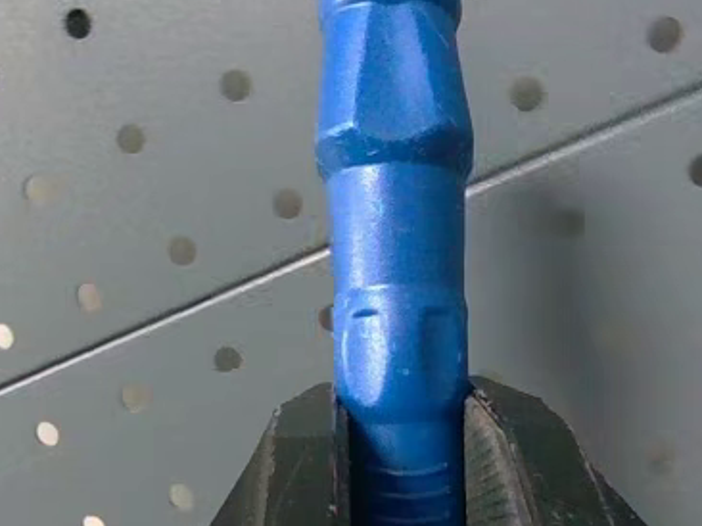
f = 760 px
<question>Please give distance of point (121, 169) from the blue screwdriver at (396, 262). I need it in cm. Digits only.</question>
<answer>9.6</answer>
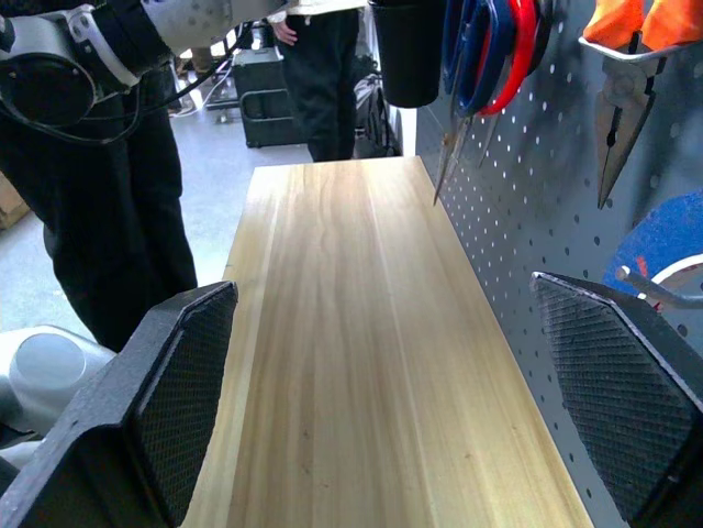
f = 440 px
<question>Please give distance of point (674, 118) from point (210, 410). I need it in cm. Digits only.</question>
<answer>20.0</answer>
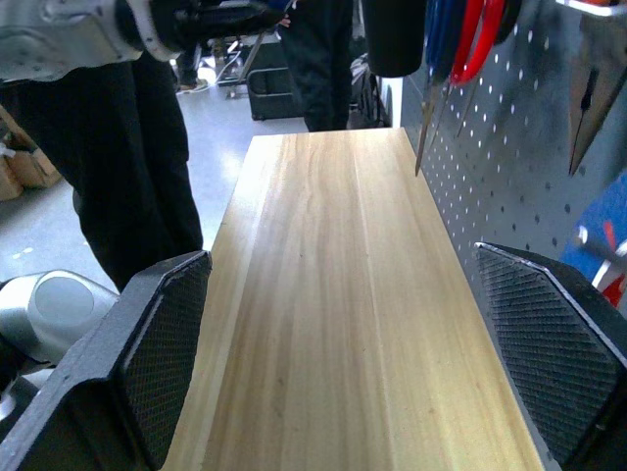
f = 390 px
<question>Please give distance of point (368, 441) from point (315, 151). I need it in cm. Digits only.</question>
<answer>50.3</answer>
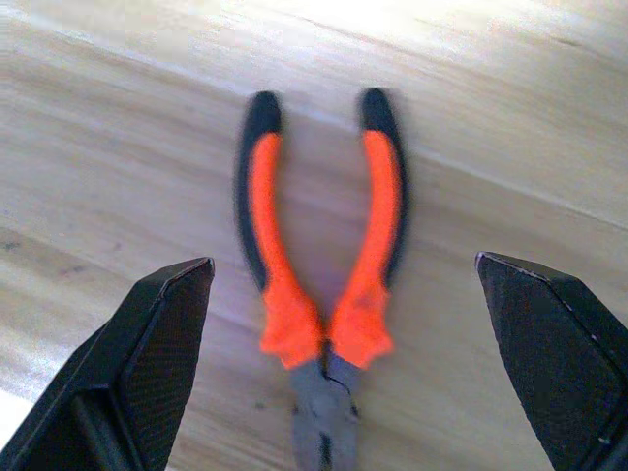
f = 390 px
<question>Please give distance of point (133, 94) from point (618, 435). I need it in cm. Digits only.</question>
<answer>16.9</answer>
